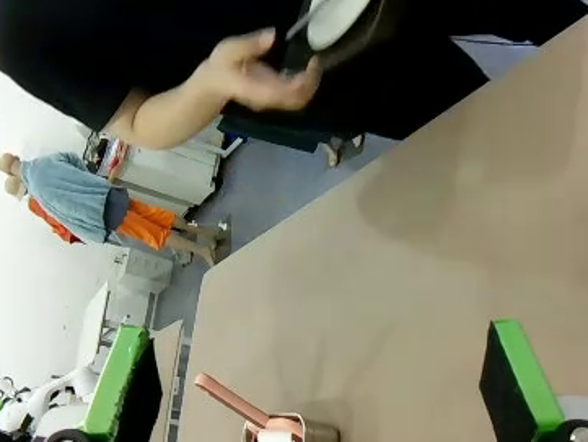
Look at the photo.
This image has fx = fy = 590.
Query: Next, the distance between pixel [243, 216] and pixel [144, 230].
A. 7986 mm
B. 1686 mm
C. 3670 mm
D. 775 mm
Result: D
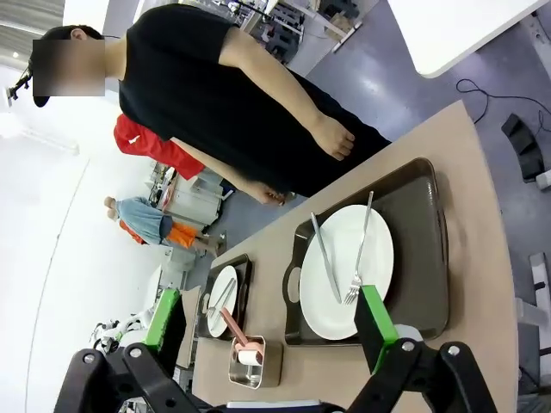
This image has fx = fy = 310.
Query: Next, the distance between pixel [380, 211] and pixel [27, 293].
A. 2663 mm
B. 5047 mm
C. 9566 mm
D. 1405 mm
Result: B
